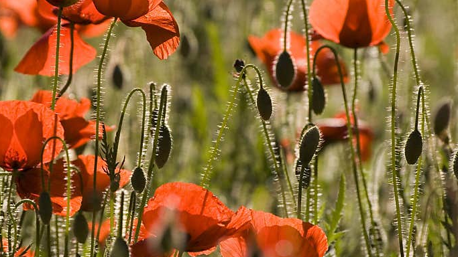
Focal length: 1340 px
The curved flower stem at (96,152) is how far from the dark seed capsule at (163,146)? Approximately 1.5 inches.
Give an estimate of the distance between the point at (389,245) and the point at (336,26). Approximately 4.9 inches.
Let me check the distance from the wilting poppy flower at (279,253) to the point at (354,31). Approximately 6.5 inches.
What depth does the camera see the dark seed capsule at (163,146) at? Approximately 25.7 inches.
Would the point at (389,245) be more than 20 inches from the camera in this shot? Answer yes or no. Yes.
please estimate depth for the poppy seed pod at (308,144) Approximately 25.5 inches.
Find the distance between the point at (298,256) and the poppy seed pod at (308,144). Approximately 2.5 inches.
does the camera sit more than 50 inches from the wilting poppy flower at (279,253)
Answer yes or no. No.
